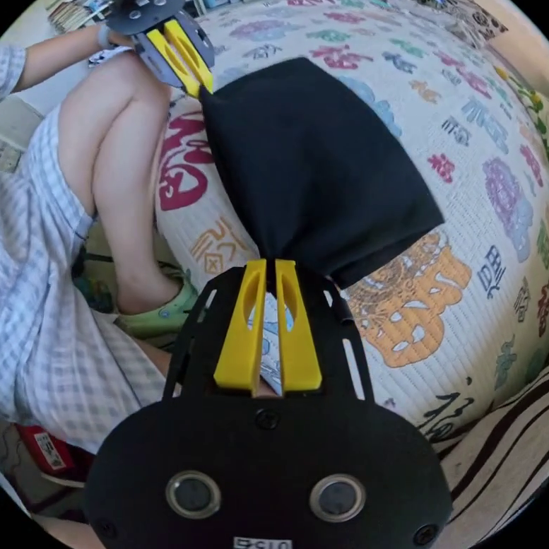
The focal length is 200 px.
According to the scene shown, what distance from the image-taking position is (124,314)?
0.29 meters

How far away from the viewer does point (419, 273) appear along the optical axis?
173 millimetres

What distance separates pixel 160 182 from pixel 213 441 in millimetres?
296

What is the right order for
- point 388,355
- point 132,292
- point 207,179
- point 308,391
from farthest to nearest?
point 132,292
point 207,179
point 388,355
point 308,391

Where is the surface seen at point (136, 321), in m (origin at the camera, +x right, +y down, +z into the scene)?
(-0.237, 0.083, 0.289)

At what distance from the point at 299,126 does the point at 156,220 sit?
0.779 feet

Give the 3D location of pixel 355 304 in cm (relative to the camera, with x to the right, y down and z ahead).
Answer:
(7.6, 2.9, 17.9)

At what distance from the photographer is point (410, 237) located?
0.565 ft

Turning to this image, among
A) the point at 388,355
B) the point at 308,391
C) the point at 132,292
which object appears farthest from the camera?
the point at 132,292

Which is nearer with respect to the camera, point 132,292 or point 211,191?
point 211,191

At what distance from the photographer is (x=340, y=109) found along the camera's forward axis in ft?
0.61

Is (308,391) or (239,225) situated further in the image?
(239,225)

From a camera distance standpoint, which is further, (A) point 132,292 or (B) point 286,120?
(A) point 132,292

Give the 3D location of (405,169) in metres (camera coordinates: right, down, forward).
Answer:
(0.146, -0.115, 0.174)

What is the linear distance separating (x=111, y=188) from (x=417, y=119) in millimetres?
433

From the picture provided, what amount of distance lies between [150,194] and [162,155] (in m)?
0.06

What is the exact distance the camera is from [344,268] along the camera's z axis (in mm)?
175

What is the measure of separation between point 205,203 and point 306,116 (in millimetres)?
157

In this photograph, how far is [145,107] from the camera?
0.17 m

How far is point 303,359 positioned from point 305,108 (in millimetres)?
263

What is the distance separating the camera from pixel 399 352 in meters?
0.17

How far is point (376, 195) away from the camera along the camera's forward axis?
6.78 inches

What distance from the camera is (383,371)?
6.65 inches
